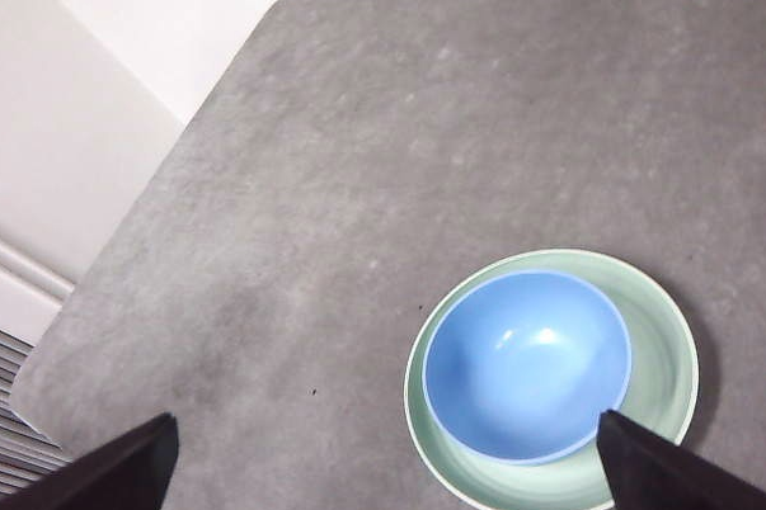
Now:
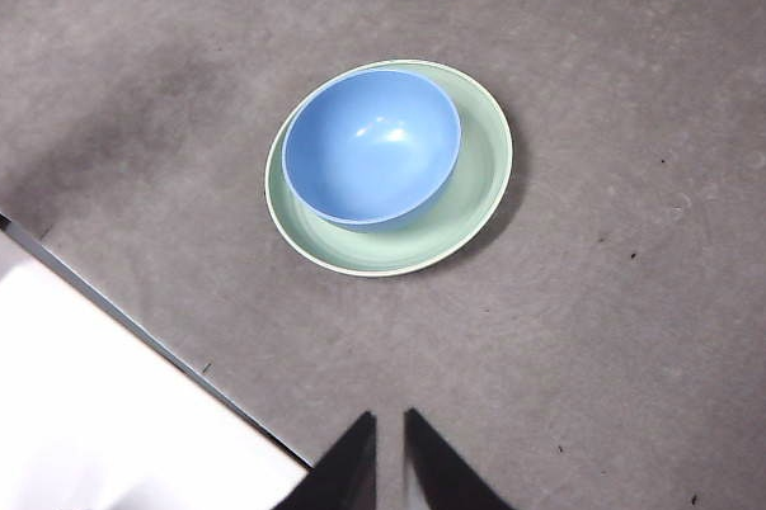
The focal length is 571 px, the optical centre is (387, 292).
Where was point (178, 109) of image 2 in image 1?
[231, 336]
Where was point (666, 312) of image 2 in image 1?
[754, 417]
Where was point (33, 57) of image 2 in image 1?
[113, 325]
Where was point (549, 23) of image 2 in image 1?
[535, 163]
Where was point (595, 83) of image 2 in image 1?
[595, 201]
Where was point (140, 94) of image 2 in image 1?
[199, 332]
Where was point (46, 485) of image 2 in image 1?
out of view
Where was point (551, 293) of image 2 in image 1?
hidden
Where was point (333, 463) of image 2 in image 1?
on the gripper
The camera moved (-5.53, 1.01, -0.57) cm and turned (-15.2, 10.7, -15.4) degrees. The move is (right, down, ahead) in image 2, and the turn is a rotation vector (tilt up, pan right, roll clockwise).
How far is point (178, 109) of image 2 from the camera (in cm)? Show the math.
In image 1: (231, 336)
Lens distortion: small
With the camera's turn undone = (231, 336) rotated by (15.2, -10.7, 15.4) degrees = (118, 119)
Disparity in x = 118 - 178 = -60 px
Pixels from centre = 118 - 387 = -269 px
Depth = (focal length × move right - pixels from centre × move ahead) / disparity = (571 × (-5.53) - (-269) × (-0.57)) / (-60) = (-3157.63 - 153.33) / (-60) = -3310.96 / (-60) = 55.2 cm
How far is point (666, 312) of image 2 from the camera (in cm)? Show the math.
In image 1: (754, 417)
Lens distortion: small
With the camera's turn undone = (754, 417) rotated by (15.2, -10.7, 15.4) degrees = (588, 329)
Disparity in x = 588 - 666 = -78 px
Pixels from centre = 588 - 387 = 201 px
Depth = (focal length × move right - pixels from centre × move ahead) / disparity = (571 × (-5.53) - 201 × (-0.57)) / (-78) = (-3157.63 - (-114.57)) / (-78) = -3043.06 / (-78) = 39.0 cm
